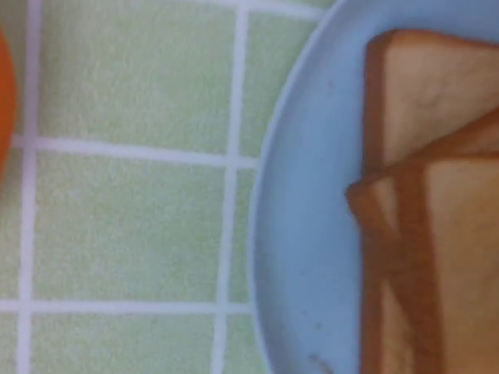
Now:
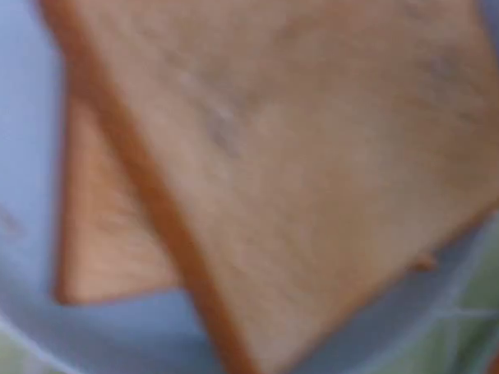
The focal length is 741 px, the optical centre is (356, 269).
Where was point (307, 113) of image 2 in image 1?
out of view
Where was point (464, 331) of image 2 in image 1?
out of view
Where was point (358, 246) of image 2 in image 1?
out of view
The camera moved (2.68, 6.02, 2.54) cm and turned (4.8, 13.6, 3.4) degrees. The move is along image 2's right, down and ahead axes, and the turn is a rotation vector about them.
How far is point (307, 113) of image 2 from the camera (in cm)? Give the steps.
In image 1: out of view, so can't triangulate
Depth by eye ~ 19.1 cm
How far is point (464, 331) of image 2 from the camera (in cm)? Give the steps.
In image 1: out of view, so can't triangulate
Depth by eye ~ 27.5 cm
